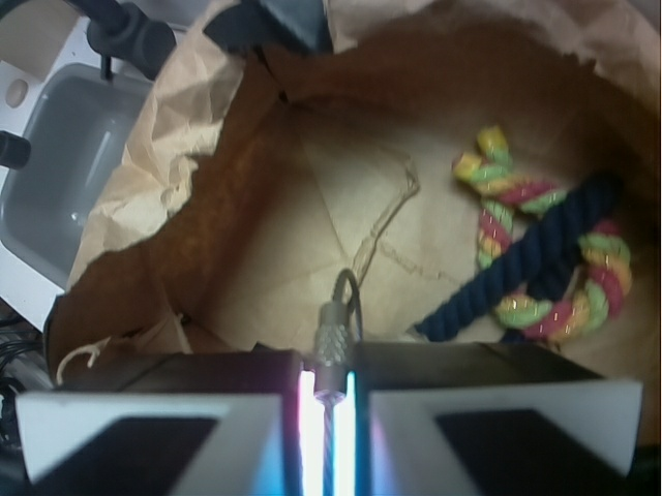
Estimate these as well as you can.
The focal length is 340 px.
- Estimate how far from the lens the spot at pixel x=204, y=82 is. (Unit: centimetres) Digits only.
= 10.4
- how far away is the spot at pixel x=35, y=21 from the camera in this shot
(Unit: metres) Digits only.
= 0.280
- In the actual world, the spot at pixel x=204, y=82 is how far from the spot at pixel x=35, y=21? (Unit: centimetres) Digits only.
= 33.0
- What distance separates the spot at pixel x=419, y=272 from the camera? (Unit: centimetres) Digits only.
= 19.0
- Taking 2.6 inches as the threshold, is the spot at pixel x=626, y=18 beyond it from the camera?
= yes
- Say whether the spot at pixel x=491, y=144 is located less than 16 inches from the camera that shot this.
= yes
